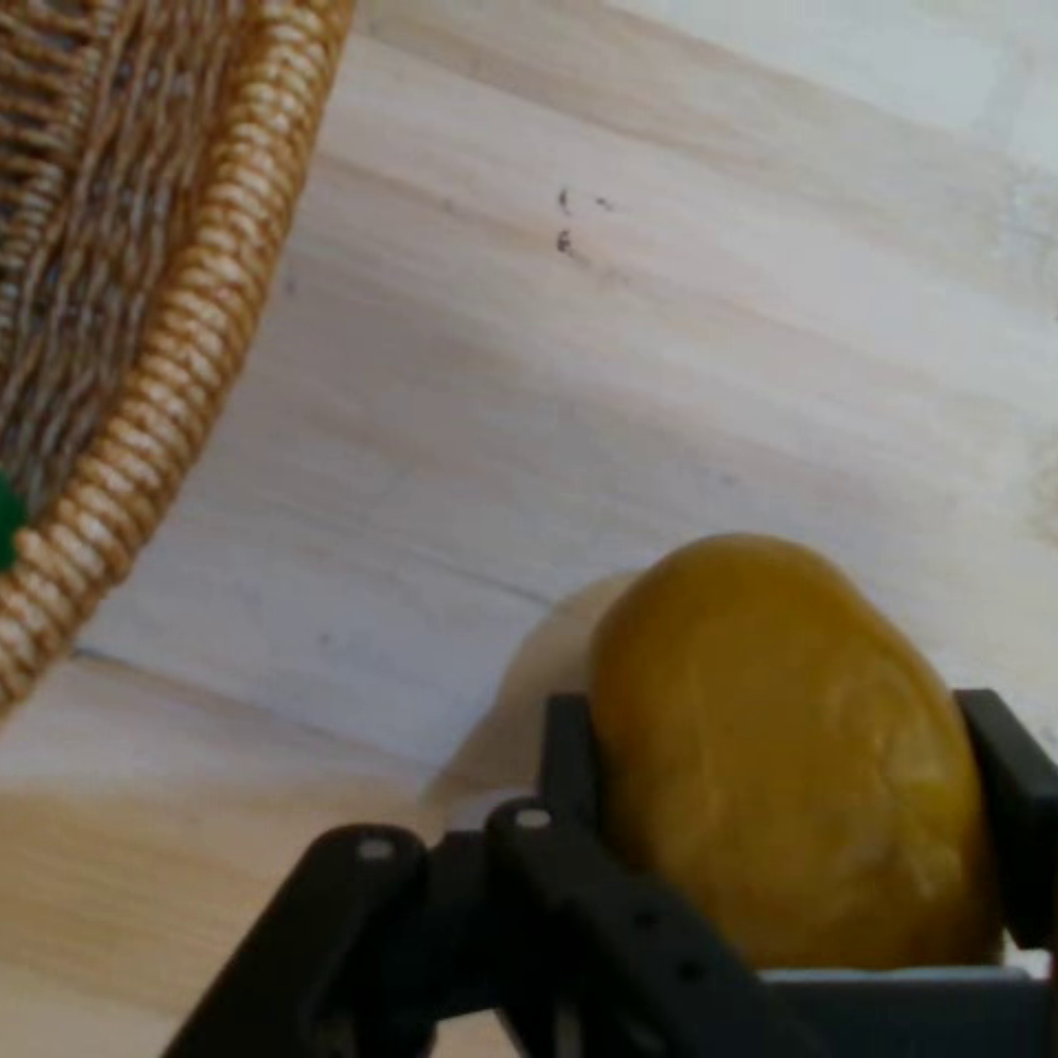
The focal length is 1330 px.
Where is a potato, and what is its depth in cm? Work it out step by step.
Pixel: (785, 750)
Edge pixels: (607, 786), (967, 732)
Span in pixels = √((967 - 607)² + (786 - 732)²) = 364 px
Real span ≈ 4.4 cm
Depth = focal length × real span / span in pixels = 1330 × 4.4 / 364 = 16.1 cm
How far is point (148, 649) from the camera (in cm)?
21.2
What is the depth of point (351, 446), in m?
0.224
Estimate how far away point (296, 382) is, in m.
0.225
